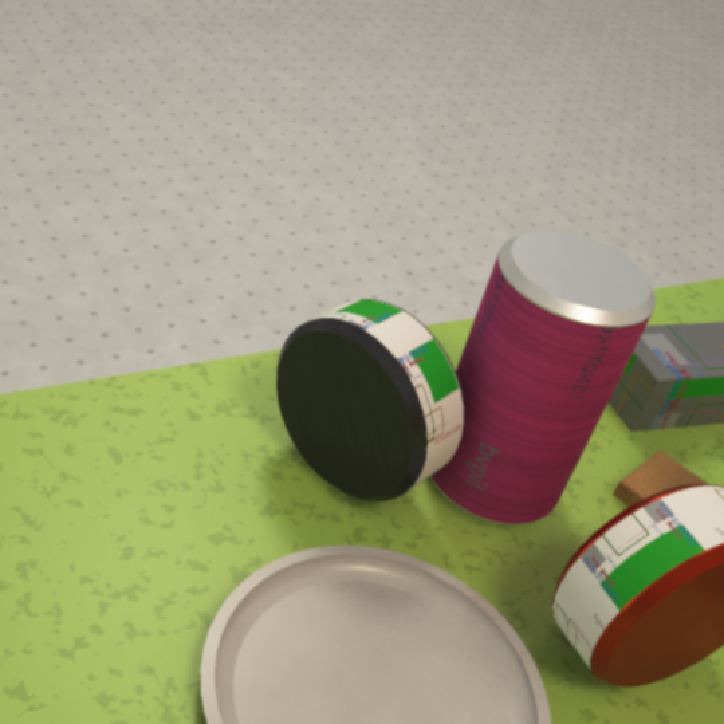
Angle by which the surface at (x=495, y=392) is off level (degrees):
90
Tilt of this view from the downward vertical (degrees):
53
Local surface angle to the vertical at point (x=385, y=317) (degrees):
84
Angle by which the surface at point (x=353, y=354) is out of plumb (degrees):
0
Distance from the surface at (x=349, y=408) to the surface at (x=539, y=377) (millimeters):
80
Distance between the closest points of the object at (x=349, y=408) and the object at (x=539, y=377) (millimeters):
4
